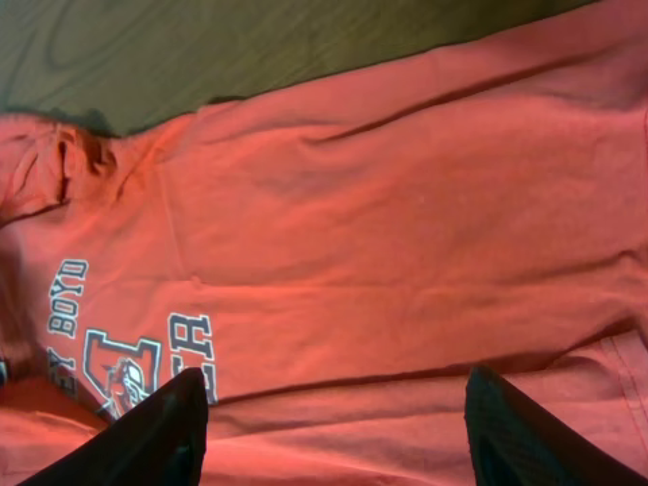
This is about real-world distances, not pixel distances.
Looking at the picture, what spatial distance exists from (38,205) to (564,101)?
46.5 cm

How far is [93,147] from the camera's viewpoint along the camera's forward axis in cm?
38.5

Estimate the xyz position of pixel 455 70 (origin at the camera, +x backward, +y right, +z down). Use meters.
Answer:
(-0.259, 0.079, -0.103)

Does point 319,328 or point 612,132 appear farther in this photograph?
point 319,328

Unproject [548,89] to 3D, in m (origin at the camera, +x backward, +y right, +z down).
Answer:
(-0.234, 0.123, -0.084)

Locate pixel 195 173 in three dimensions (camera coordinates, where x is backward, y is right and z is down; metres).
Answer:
(-0.354, -0.103, -0.056)

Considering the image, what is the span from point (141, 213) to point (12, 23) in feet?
0.901

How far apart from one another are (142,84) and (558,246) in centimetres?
34.9

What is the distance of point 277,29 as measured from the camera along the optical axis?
1.029ft

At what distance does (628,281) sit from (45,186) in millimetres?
479

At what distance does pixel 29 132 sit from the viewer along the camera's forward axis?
0.426m

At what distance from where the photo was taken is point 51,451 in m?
0.456

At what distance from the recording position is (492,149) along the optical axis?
0.822 ft

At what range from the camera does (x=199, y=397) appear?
0.298 ft

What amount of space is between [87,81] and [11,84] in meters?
0.126

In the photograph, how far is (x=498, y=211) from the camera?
25.3 cm

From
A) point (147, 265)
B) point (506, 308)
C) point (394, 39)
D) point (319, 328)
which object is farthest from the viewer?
point (147, 265)

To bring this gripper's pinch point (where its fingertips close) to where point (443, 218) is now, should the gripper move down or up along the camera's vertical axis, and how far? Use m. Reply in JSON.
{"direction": "up", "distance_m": 0.050}

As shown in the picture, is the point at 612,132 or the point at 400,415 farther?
the point at 400,415

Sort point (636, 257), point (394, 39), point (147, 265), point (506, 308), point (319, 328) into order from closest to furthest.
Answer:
point (636, 257) < point (506, 308) < point (394, 39) < point (319, 328) < point (147, 265)

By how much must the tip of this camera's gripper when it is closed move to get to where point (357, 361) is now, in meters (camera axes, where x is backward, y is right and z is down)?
(-0.207, 0.021, 0.047)

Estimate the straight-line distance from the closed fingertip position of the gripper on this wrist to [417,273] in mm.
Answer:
192

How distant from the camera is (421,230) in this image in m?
0.274

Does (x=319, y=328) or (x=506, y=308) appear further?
(x=319, y=328)

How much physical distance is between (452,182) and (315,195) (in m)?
0.095

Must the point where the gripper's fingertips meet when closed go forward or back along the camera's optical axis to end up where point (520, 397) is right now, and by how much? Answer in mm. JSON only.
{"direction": "back", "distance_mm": 19}

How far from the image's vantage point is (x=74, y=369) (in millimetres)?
452
